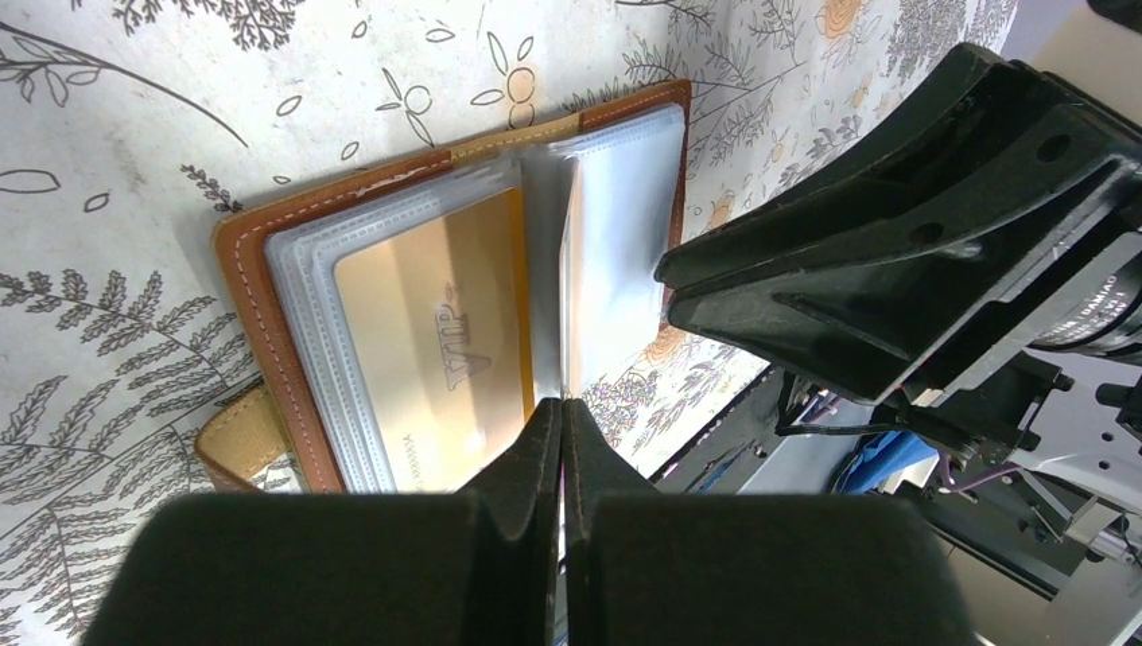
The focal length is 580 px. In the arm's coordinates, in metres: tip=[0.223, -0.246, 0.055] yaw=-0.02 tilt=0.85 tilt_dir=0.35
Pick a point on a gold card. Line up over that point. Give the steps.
Gold card: at (431, 337)
Where the gripper would land: (487, 352)
Gap right in the picture ≈ -0.018 m
Gap up in the picture ≈ 0.015 m
Picture right, in the arm's axes = (cos(yaw), sin(yaw)) = (cos(-0.02), sin(-0.02)) = (1.000, -0.020)
Picture up, in the arm's axes = (-sin(yaw), cos(yaw)) = (0.020, 1.000)
Move = gap right × picture right + gap up × picture up = -0.018 × (1.000, -0.020) + 0.015 × (0.020, 1.000) = (-0.018, 0.015) m
Target = tip + move = (0.223, -0.246) + (-0.018, 0.015) = (0.205, -0.231) m
Distance to move = √((-0.018)² + 0.015²) = 0.023 m
Already lined up (within 0.02 m)? 0.023 ≥ 0.02, so no
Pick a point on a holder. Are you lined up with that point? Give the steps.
Holder: at (249, 290)
Where the gripper would land: (487, 352)
Gap right in the picture ≈ -0.053 m
Gap up in the picture ≈ 0.040 m
Picture right, in the arm's axes = (cos(yaw), sin(yaw)) = (cos(-0.02), sin(-0.02)) = (1.000, -0.020)
Picture up, in the arm's axes = (-sin(yaw), cos(yaw)) = (0.020, 1.000)
Move = gap right × picture right + gap up × picture up = -0.053 × (1.000, -0.020) + 0.040 × (0.020, 1.000) = (-0.052, 0.041) m
Target = tip + move = (0.223, -0.246) + (-0.052, 0.041) = (0.171, -0.205) m
Distance to move = √((-0.052)² + 0.041²) = 0.066 m
Lined up (within 0.02 m)? 0.066 ≥ 0.02, so no
